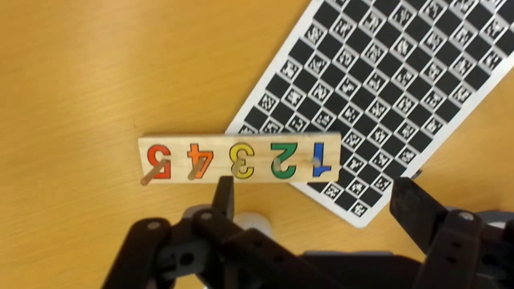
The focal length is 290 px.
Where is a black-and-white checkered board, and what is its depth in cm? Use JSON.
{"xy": [378, 96], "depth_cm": 30.6}
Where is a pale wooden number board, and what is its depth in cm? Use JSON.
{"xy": [259, 158], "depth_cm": 31.6}
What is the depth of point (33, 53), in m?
0.30
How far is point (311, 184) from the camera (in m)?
0.34
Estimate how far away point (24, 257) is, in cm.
37.7
